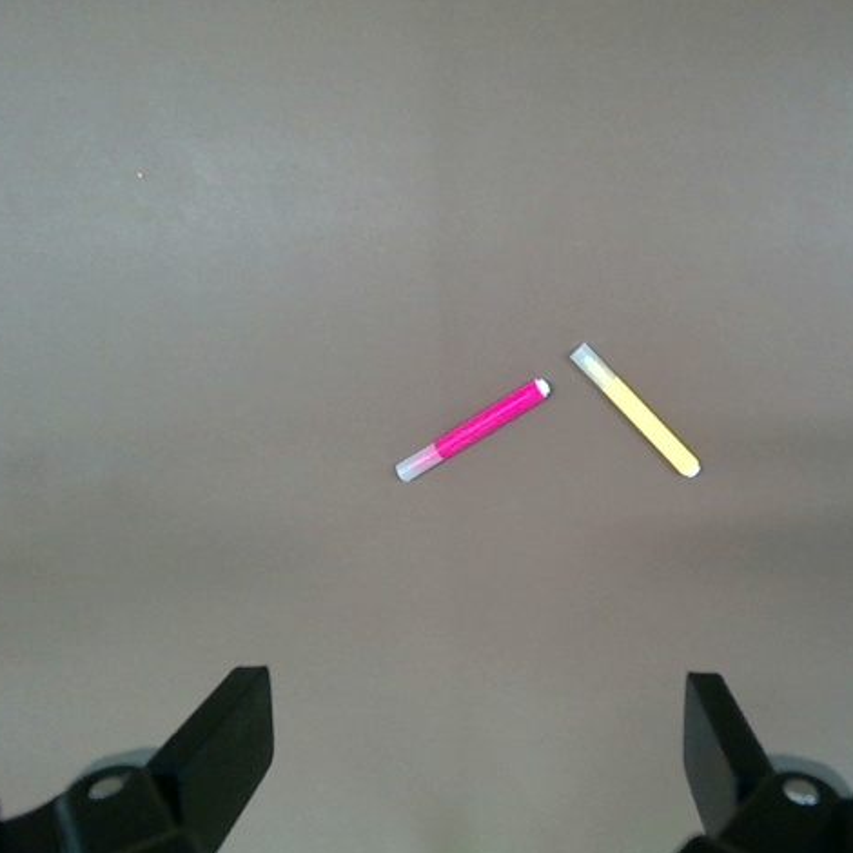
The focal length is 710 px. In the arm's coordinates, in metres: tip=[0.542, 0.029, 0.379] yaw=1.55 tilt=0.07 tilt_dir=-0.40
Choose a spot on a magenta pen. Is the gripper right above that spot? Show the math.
Magenta pen: at (529, 396)
Spot straight below the gripper: (525, 416)
Offset right in the image ≈ 0.004 m
Offset up in the image ≈ 0.016 m
Image right, in the arm's axes = (cos(yaw), sin(yaw)) = (cos(1.55), sin(1.55)) = (0.021, 1.000)
Image up, in the arm's axes = (-sin(yaw), cos(yaw)) = (-1.000, 0.021)
Move = offset right * image right + offset up * image up = 0.004 * (0.021, 1.000) + 0.016 * (-1.000, 0.021) = (-0.016, 0.004) m
Target = tip + move = (0.542, 0.029) + (-0.016, 0.004) = (0.526, 0.033) m
Length of the move = sqrt((-0.016)^2 + 0.004^2) = 0.016 m
Lined up (within 0.02 m)? 0.016 < 0.02, so yes
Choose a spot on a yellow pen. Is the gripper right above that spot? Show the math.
Yellow pen: at (585, 356)
Spot straight below the gripper: (525, 416)
Offset right in the image ≈ 0.046 m
Offset up in the image ≈ 0.046 m
Image right, in the arm's axes = (cos(yaw), sin(yaw)) = (cos(1.55), sin(1.55)) = (0.021, 1.000)
Image up, in the arm's axes = (-sin(yaw), cos(yaw)) = (-1.000, 0.021)
Move = offset right * image right + offset up * image up = 0.046 * (0.021, 1.000) + 0.046 * (-1.000, 0.021) = (-0.045, 0.047) m
Target = tip + move = (0.542, 0.029) + (-0.045, 0.047) = (0.497, 0.076) m
Length of the move = sqrt((-0.045)^2 + 0.047^2) = 0.065 m
Lined up (within 0.02 m)? 0.065 >= 0.02, so no
